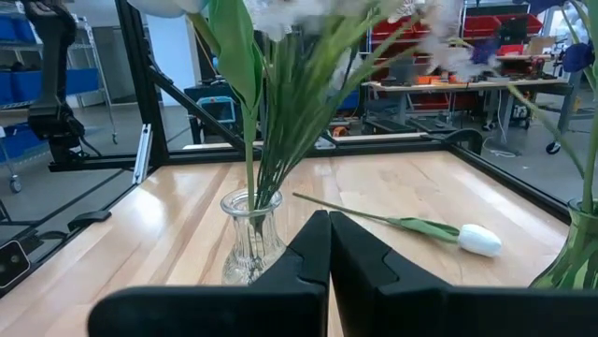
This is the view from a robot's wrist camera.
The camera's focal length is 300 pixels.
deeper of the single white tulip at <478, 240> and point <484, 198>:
point <484, 198>
